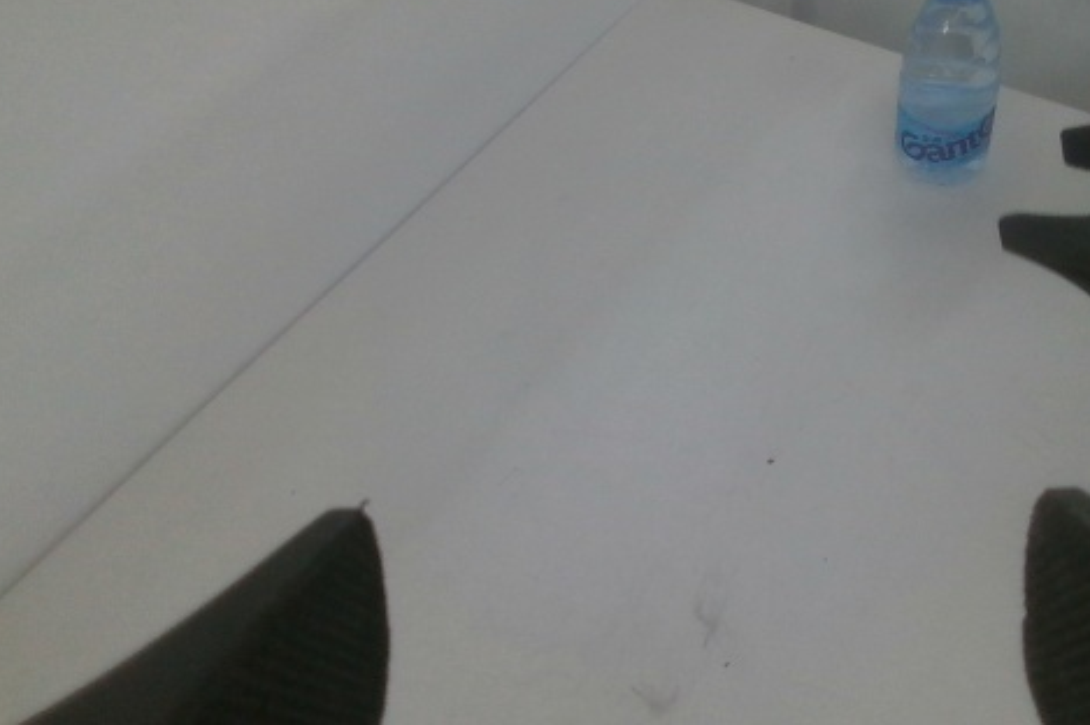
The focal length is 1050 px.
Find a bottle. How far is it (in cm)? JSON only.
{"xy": [951, 61], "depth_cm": 64.2}
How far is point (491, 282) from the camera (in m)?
0.759
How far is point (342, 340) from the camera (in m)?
0.745
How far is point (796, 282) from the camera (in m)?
0.706
